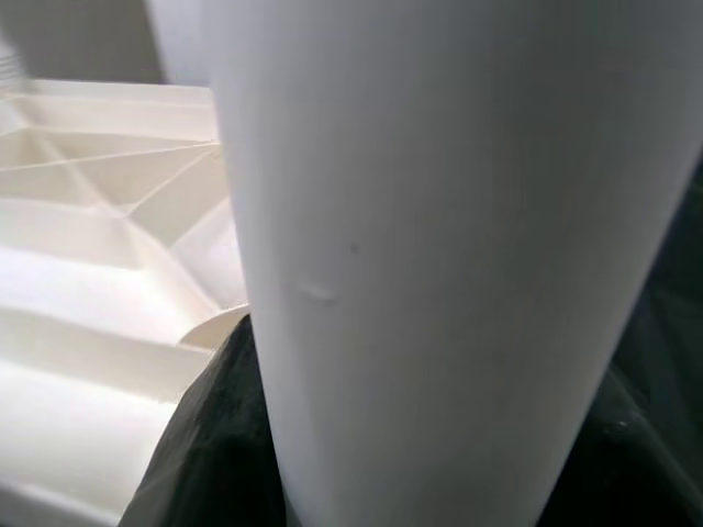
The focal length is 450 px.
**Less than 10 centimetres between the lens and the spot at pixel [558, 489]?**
Yes

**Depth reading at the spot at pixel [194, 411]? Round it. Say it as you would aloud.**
Six centimetres

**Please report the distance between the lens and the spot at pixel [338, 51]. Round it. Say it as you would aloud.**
Four centimetres

